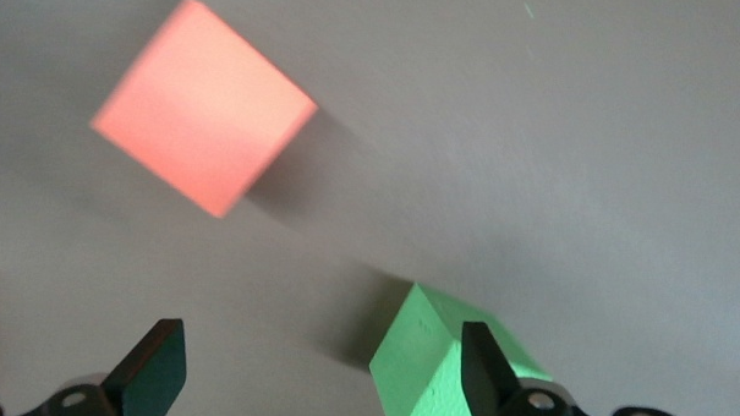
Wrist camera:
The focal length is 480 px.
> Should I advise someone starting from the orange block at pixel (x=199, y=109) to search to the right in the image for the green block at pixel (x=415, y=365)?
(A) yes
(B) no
A
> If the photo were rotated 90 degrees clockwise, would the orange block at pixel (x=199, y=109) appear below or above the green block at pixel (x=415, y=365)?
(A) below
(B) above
B
